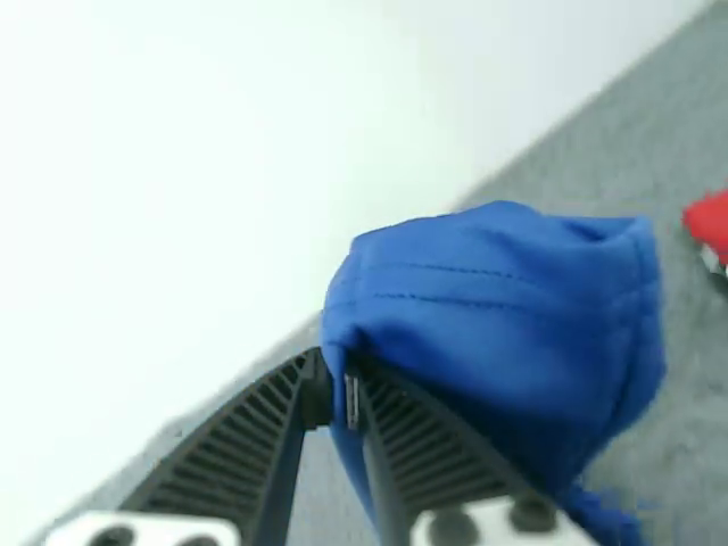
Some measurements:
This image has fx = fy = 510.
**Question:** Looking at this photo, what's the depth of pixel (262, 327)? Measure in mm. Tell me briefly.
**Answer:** The depth of pixel (262, 327) is 531 mm.

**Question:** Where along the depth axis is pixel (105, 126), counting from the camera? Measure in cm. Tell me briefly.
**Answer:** The distance from the camera to pixel (105, 126) is 41.0 cm.

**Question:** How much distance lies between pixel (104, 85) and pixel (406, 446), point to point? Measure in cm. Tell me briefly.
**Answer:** Going straight from pixel (104, 85) to pixel (406, 446) covers 40.9 cm.

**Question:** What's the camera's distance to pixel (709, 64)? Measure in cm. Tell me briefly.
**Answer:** The distance between the lens and pixel (709, 64) is 56.8 cm.

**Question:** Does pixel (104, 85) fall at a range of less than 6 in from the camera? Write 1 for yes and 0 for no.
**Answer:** 0

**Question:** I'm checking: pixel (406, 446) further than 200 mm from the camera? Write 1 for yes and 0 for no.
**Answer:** 0

